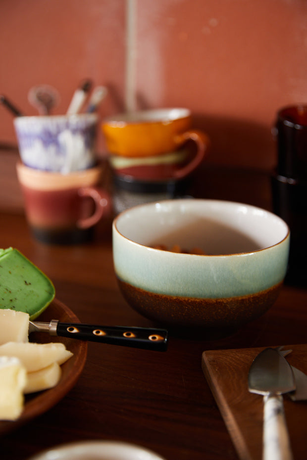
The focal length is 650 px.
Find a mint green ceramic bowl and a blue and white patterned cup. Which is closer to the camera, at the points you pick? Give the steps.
Mint green ceramic bowl: at (197, 276), depth ≈ 52.9 cm
Blue and white patterned cup: at (57, 142), depth ≈ 73.5 cm
Depths: 52.9 < 73.5
Answer: mint green ceramic bowl
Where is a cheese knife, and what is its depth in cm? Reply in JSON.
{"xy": [106, 334], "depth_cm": 51.2}
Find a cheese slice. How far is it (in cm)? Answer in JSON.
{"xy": [43, 379], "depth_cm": 46.8}
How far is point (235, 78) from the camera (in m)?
0.783
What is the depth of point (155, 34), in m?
0.800
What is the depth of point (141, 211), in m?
0.631
